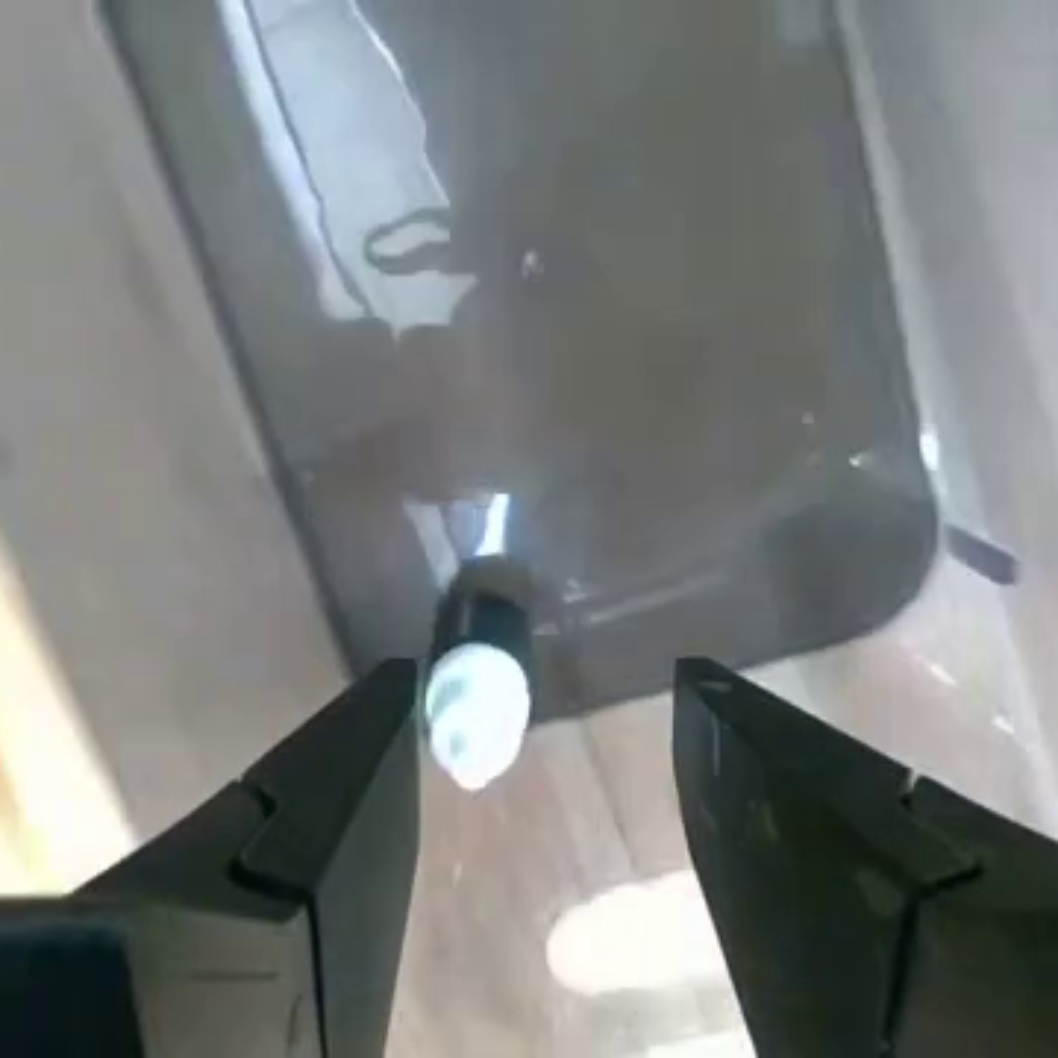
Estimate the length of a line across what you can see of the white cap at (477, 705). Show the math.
True size: about 2.2 cm
Endpoints: (477, 645), (477, 789)
Apparent size = 789 - 645 = 144 px
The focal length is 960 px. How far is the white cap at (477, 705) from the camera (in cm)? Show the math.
Distance from the camera = focal length * true size / apparent size = 960 * 2.2 / 144 = 14.7 cm
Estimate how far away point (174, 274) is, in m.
0.18
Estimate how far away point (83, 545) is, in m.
0.20
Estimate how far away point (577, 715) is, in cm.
20.1
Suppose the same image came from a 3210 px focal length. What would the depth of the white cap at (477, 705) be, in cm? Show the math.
Distance from the camera = focal length * true size / apparent size = 3210 * 2.2 / 144 = 49.0 cm
